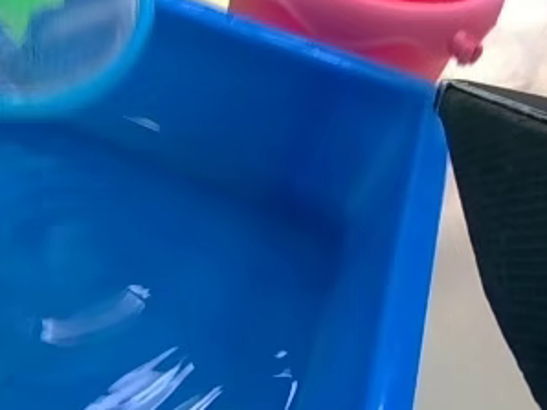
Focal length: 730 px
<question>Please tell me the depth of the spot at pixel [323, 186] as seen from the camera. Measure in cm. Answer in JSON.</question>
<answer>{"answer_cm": 26}</answer>
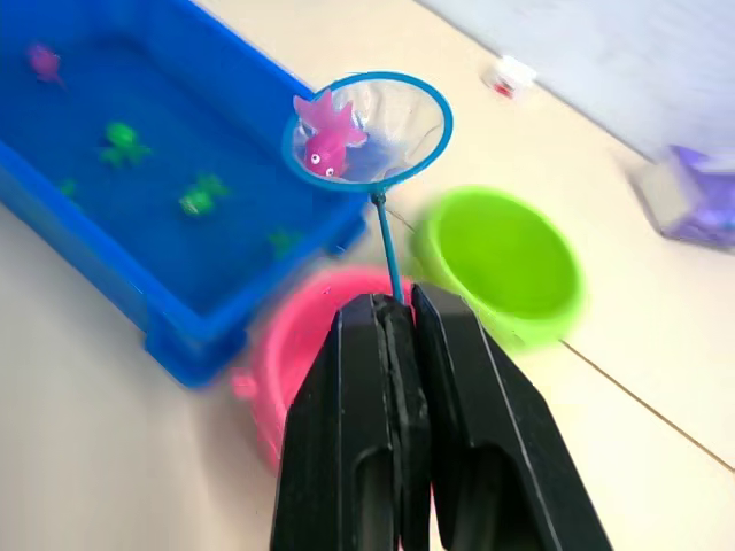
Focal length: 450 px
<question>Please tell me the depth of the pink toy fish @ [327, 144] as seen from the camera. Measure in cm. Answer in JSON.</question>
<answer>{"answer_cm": 19}</answer>
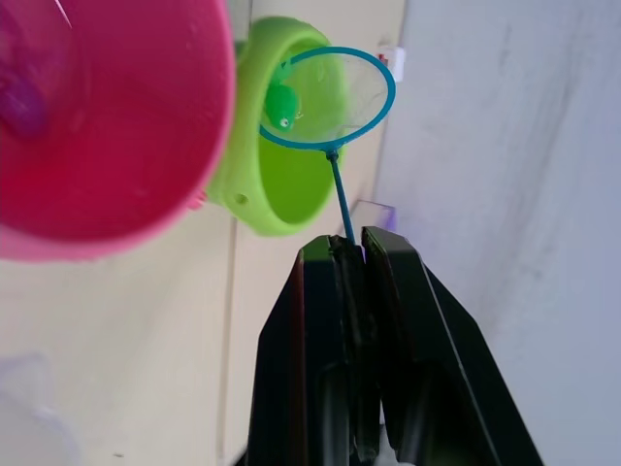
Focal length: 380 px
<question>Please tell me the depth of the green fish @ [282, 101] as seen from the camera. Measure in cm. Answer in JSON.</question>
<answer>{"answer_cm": 18}</answer>
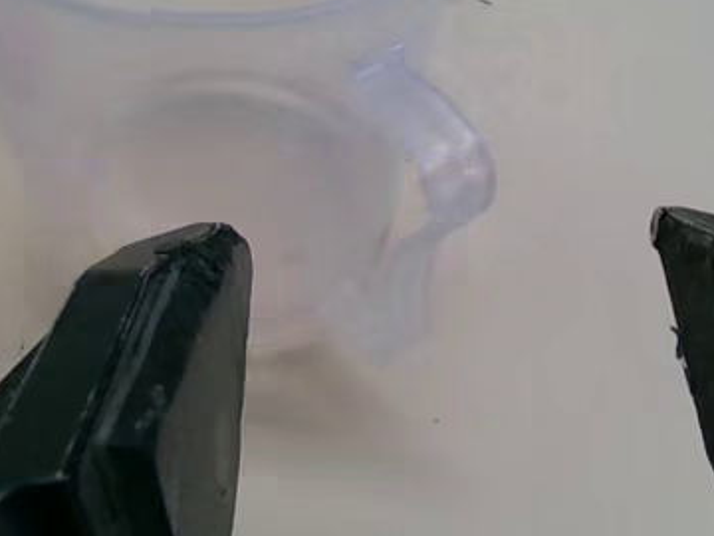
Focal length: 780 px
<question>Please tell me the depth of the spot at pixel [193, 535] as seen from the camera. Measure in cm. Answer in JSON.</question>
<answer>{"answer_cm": 7}</answer>
